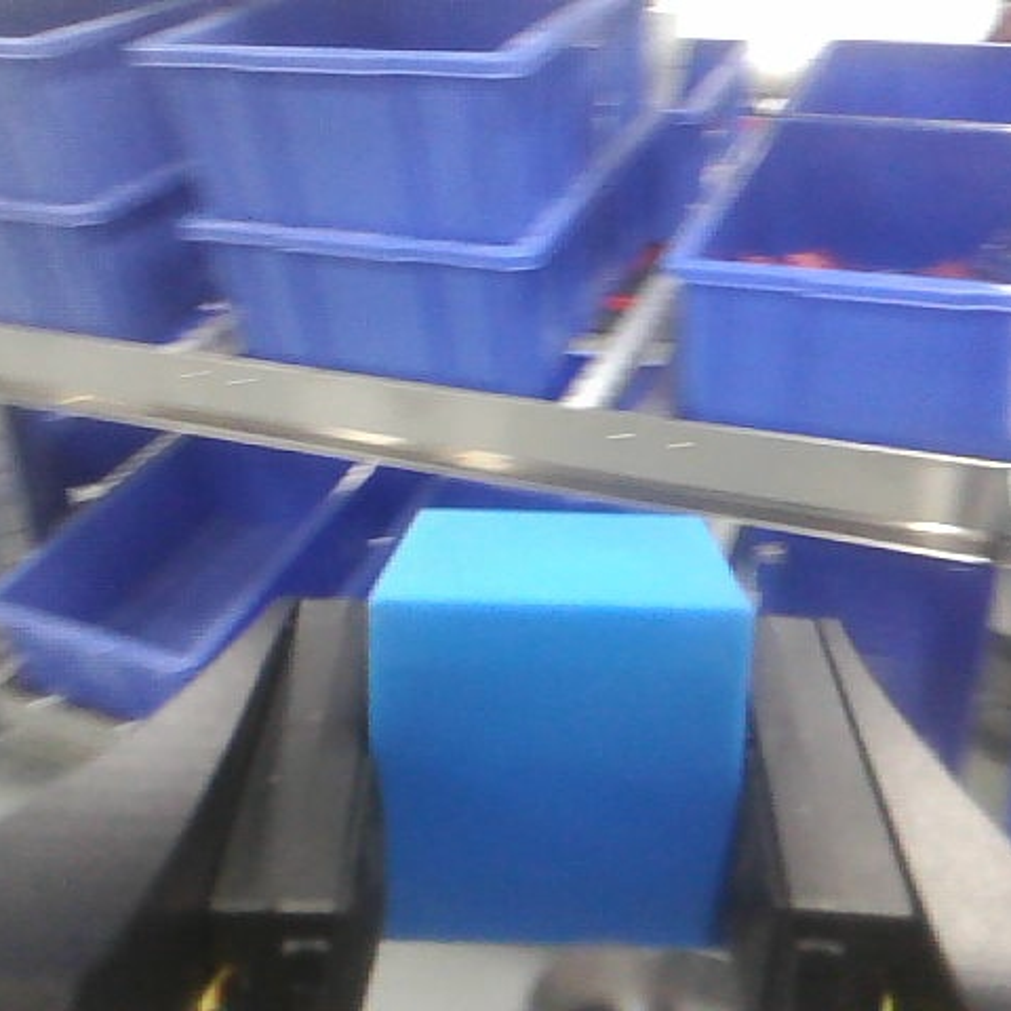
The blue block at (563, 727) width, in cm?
3.4
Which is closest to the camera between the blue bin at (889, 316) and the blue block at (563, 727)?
blue block
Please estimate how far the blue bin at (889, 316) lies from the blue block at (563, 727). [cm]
78.1
